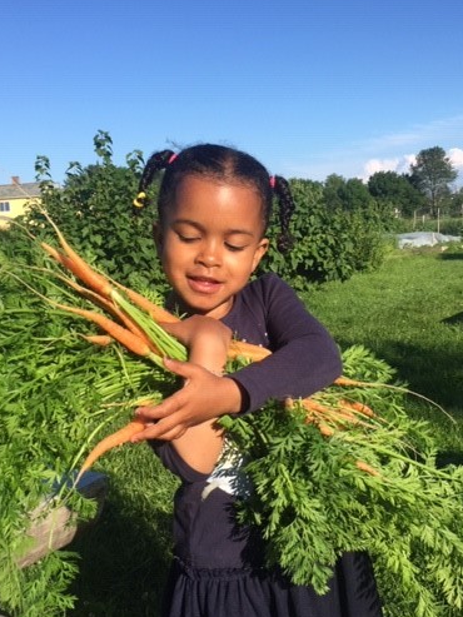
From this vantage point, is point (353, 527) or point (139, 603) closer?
point (353, 527)

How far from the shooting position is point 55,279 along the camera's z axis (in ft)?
5.84

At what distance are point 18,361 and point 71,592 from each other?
91.1 inches

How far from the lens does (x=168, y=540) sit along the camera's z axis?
3802 mm

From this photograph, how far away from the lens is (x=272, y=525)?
1.59m

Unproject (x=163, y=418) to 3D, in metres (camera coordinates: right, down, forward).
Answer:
(-0.14, 0.23, 1.40)

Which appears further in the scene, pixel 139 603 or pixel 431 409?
pixel 431 409

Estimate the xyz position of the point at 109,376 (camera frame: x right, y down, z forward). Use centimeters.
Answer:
(-29, 16, 159)

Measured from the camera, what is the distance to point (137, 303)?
173 cm

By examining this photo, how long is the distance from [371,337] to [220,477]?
6622mm

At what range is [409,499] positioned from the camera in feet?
5.25

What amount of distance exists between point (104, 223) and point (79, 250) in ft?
25.3

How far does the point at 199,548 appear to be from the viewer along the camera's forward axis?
73.3 inches

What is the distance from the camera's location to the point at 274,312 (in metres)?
1.87

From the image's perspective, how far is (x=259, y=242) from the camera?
5.96 feet

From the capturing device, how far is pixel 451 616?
2.70m

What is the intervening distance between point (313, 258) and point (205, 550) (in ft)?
40.6

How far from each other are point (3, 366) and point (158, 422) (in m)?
0.37

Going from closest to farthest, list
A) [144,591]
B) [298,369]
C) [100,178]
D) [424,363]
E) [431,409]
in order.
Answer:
[298,369] < [144,591] < [431,409] < [424,363] < [100,178]

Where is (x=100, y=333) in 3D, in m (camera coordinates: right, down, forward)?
(-0.32, 0.06, 1.63)

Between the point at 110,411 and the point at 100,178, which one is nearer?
the point at 110,411

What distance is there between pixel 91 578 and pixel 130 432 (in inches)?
92.2

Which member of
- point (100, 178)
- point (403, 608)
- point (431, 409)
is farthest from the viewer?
point (100, 178)
